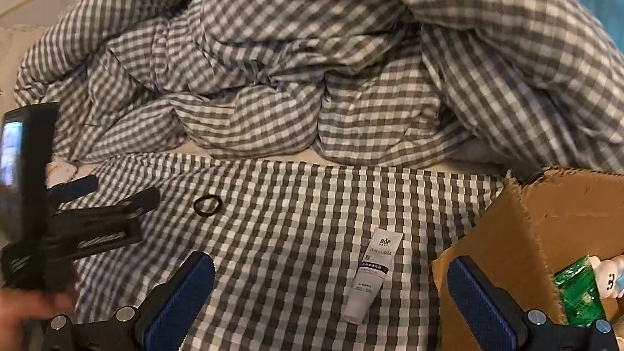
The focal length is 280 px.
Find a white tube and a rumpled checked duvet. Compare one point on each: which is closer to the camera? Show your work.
White tube: pixel (374, 276), depth ≈ 26.4 cm
Rumpled checked duvet: pixel (333, 51), depth ≈ 31.5 cm
Comparison: 26.4 < 31.5
Closer to the camera: white tube
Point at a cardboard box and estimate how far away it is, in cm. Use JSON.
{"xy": [487, 246], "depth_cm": 16.3}
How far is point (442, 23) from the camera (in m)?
0.249
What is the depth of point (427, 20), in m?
0.264
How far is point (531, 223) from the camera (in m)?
0.129
